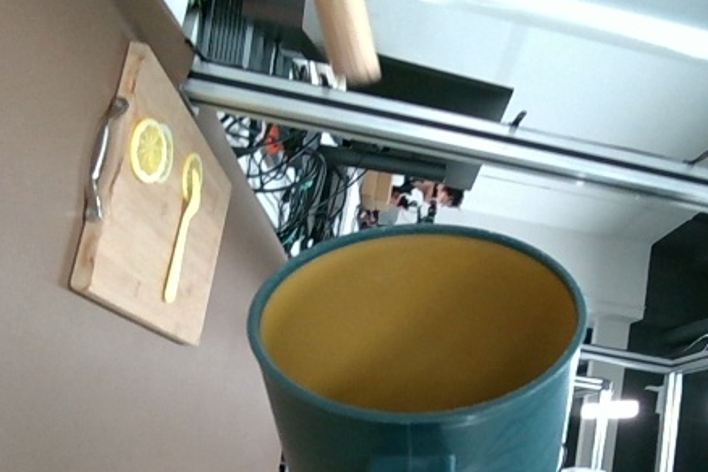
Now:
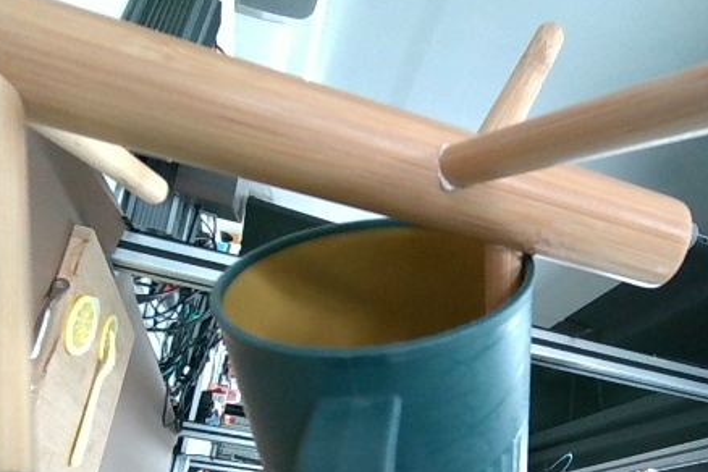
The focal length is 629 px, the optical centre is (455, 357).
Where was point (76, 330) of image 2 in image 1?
[142, 154]
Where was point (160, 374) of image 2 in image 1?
[278, 241]
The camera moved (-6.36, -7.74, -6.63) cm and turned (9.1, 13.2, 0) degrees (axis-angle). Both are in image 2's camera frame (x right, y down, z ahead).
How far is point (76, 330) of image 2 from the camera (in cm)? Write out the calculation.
In image 1: (142, 154)
Lens distortion: small
Without the rotation = (142, 154) rotated by (-9.1, -13.2, 0) degrees = (-47, 237)
Shift in x = -47 − 76 = -123 px
Pixels from centre = -47 − 455 = -502 px
Depth = (focal length × move right − pixels from centre × move ahead) ÷ shift = (629 × (-6.36) − (-502) × (-6.63)) ÷ (-123) = (-4000.44 − 3328.26) ÷ (-123) = -7328.7 ÷ (-123) = 59.6 cm
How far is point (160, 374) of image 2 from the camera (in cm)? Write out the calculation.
In image 1: (278, 241)
Lens distortion: small
Without the rotation = (278, 241) rotated by (-9.1, -13.2, 0) degrees = (112, 336)
Shift in x = 112 − 160 = -48 px
Pixels from centre = 112 − 455 = -343 px
Depth = (focal length × move right − pixels from centre × move ahead) ÷ shift = (629 × (-6.36) − (-343) × (-6.63)) ÷ (-48) = (-4000.44 − 2274.09) ÷ (-48) = -6274.53 ÷ (-48) = 130.7 cm
